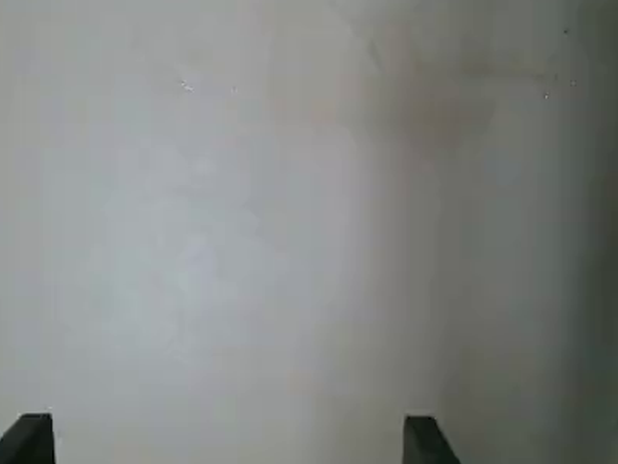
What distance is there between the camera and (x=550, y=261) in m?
0.60

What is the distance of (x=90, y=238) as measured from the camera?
0.58m

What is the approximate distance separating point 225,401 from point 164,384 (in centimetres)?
6.7

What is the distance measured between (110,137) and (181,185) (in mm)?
82

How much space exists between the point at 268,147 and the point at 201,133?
6.6 centimetres

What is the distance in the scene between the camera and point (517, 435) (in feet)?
2.09

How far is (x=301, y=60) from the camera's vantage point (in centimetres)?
55.4

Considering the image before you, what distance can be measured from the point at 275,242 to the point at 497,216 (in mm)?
215

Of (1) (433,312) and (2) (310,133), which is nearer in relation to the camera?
(2) (310,133)

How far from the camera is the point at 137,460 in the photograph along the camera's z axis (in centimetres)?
63.5

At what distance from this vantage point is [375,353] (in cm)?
61.5

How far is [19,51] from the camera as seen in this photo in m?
0.54

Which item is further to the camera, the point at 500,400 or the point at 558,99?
the point at 500,400

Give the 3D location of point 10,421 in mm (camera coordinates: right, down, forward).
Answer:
(-323, 205, 622)

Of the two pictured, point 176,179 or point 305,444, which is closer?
point 176,179

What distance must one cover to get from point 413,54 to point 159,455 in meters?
0.48

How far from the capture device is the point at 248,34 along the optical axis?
0.55m

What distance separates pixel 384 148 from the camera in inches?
22.55

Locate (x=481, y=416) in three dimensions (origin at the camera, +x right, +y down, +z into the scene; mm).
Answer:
(177, 192, 632)

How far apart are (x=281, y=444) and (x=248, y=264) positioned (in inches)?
7.90

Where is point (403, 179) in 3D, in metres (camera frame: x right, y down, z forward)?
(0.088, -0.050, 0.579)
